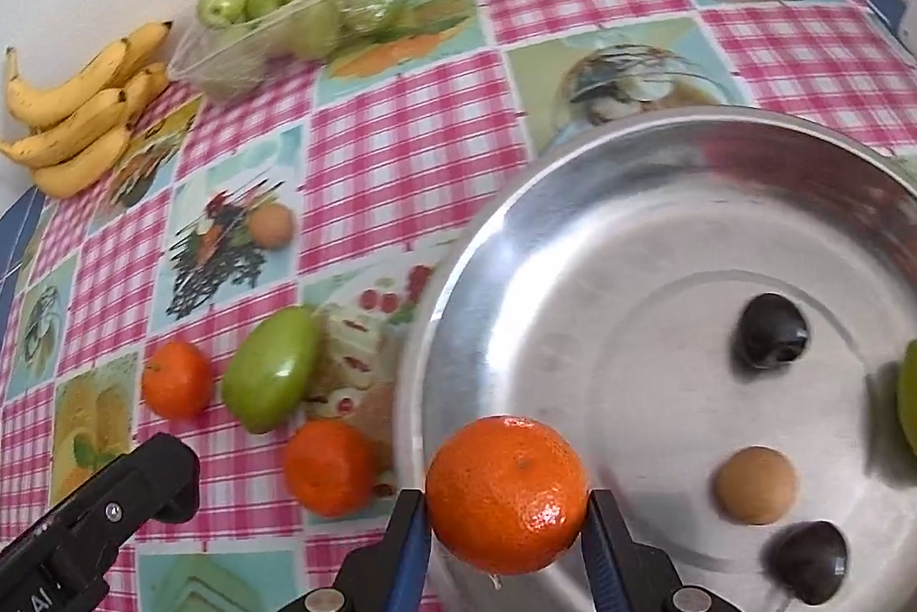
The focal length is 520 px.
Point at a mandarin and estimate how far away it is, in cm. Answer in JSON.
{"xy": [507, 495], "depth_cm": 10.5}
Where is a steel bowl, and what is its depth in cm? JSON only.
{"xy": [671, 165], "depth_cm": 19.1}
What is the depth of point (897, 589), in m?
0.13
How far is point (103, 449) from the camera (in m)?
0.25
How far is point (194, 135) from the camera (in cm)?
32.3
